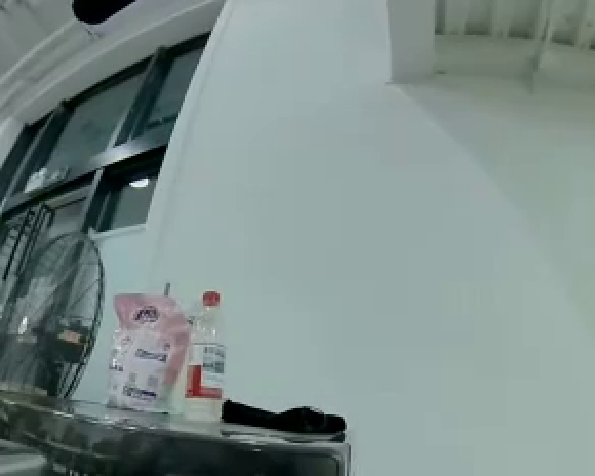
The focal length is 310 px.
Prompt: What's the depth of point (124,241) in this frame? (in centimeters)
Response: 185.5 centimeters.

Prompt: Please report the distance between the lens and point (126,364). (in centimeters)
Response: 49.9 centimeters.

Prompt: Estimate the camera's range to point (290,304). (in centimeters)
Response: 100.9 centimeters.

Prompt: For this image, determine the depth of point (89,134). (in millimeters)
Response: 2923 millimeters.

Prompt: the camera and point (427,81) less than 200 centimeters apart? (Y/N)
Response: Y.

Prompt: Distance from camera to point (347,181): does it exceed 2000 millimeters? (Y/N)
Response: N.

